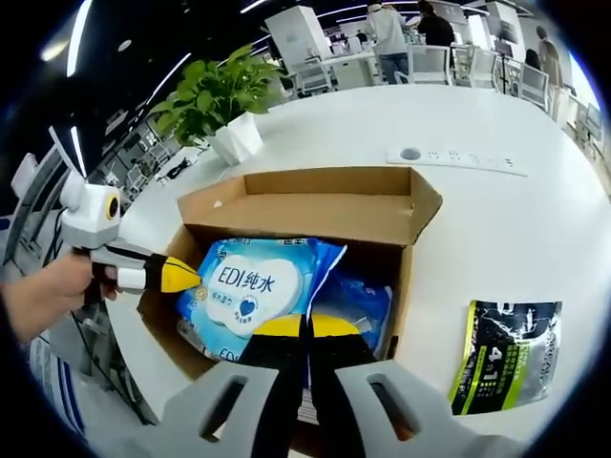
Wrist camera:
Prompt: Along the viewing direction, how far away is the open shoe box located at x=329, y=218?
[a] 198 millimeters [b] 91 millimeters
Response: [a] 198 millimeters

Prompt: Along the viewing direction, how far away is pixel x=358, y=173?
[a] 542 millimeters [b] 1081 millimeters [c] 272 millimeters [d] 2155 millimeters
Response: [c] 272 millimeters

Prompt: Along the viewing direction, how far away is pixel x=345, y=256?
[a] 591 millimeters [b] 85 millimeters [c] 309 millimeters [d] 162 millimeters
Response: [d] 162 millimeters

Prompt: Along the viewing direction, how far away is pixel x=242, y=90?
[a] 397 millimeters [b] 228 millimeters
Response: [a] 397 millimeters

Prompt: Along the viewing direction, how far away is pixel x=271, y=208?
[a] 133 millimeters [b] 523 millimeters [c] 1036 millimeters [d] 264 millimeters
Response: [d] 264 millimeters

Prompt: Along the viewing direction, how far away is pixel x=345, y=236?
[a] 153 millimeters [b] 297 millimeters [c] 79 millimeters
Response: [a] 153 millimeters

